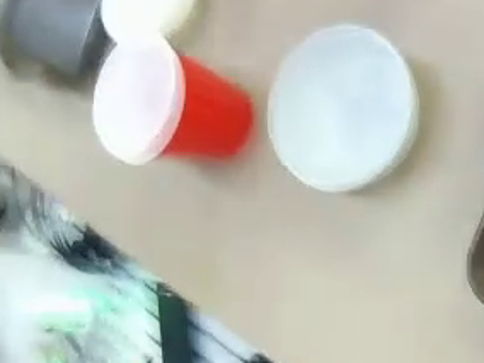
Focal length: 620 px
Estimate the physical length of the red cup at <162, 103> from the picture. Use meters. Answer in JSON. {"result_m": 0.131}
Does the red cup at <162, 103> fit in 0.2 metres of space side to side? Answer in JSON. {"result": true}
